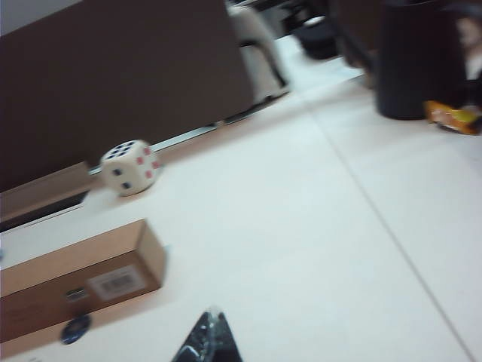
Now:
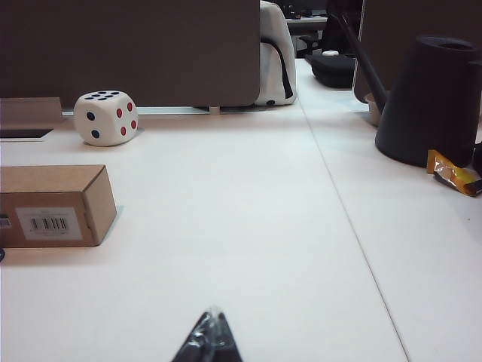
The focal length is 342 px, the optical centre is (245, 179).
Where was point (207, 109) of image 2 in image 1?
[213, 125]
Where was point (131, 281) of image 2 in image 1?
[197, 310]
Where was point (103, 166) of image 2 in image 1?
[144, 219]
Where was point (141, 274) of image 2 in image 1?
[203, 302]
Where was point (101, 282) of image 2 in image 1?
[174, 318]
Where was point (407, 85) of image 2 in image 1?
[385, 48]
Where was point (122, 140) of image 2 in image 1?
[149, 183]
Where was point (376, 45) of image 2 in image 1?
[348, 13]
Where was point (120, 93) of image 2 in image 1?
[134, 142]
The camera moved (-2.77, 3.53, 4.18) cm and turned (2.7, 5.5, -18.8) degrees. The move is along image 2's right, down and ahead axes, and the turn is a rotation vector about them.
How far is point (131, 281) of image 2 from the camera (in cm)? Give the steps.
Match in image 1: (197, 310)
Lens distortion: small
Without the rotation = (197, 310) rotated by (-2.7, -5.5, 18.8) degrees = (118, 303)
Parallax in y = 303 − 281 = 22 px
Pixels from centre = 303 − 179 = 124 px
Depth = (focal length × move down − pixels from centre × move ahead) ÷ parallax = (342 × 3.53 − 124 × 4.18) ÷ 22 = (1207.26 − 518.32) ÷ 22 = 688.94 ÷ 22 = 31.3 cm
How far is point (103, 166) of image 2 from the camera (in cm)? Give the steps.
Match in image 1: (144, 219)
Lens distortion: small
Without the rotation = (144, 219) rotated by (-2.7, -5.5, 18.8) degrees = (97, 195)
Parallax in y = 195 − 166 = 29 px
Pixels from centre = 195 − 179 = 16 px
Depth = (focal length × move down − pixels from centre × move ahead) ÷ parallax = (342 × 3.53 − 16 × 4.18) ÷ 29 = (1207.26 − 66.88) ÷ 29 = 1140.38 ÷ 29 = 39.3 cm
